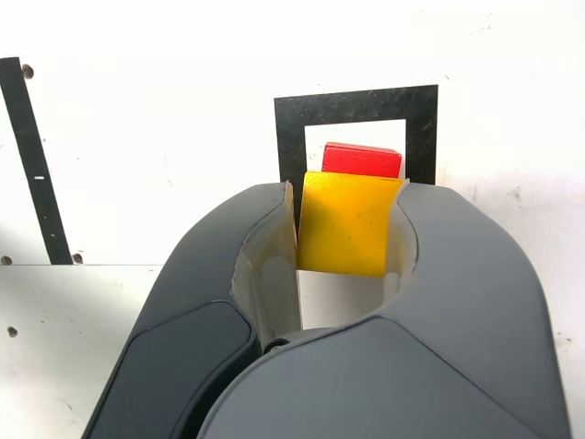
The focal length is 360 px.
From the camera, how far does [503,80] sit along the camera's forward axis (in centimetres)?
20.3

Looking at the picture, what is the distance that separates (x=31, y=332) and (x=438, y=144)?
0.350 meters

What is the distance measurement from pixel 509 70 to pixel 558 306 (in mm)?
153

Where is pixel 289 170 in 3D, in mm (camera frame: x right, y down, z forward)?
(-2, -32, 233)

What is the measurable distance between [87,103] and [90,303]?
0.154 meters

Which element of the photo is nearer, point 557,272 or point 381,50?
point 381,50

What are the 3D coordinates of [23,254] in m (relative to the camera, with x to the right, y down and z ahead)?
(-0.213, 0.027, 0.280)

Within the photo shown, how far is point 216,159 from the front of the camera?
23.8 centimetres

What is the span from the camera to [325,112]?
0.723 ft

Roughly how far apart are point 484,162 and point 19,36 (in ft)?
1.009

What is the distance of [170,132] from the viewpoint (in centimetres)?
23.7

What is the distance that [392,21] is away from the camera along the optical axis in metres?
0.202

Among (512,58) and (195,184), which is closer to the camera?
(512,58)

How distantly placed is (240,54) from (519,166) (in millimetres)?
180

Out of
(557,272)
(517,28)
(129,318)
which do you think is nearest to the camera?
(517,28)

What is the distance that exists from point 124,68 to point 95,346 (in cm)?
22.0

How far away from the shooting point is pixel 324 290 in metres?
0.253

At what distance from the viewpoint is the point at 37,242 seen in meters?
0.275

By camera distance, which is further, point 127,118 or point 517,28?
point 127,118

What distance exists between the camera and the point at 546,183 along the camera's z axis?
21.4 centimetres

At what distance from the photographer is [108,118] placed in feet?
0.788

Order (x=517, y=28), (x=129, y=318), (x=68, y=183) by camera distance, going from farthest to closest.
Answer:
1. (x=129, y=318)
2. (x=68, y=183)
3. (x=517, y=28)

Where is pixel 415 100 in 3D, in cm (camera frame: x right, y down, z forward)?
(7.2, -7.0, 21.2)
